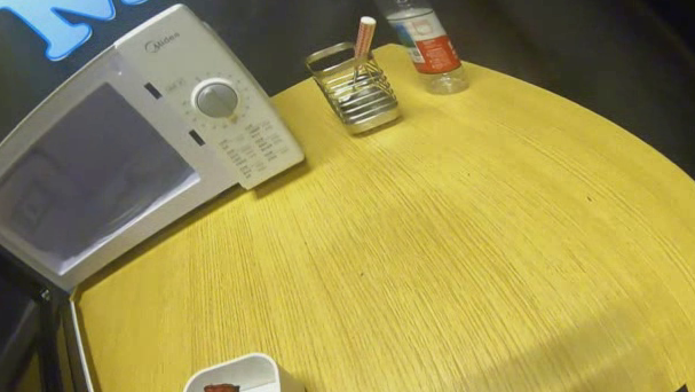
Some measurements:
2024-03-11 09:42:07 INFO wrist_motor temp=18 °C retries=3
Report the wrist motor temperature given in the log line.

18 °C

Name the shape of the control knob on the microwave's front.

Round

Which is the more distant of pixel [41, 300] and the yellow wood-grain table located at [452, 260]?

pixel [41, 300]

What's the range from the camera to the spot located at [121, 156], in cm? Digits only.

35.1

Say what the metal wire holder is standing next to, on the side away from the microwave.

The metal wire holder is next to a clear plastic bottle with a red label.

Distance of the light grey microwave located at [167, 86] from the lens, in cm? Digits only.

29.9

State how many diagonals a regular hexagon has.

Nine diagonals

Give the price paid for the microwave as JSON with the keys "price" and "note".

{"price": null, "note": "The photo can't show what was paid for the microwave."}

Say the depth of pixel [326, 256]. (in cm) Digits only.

29.3

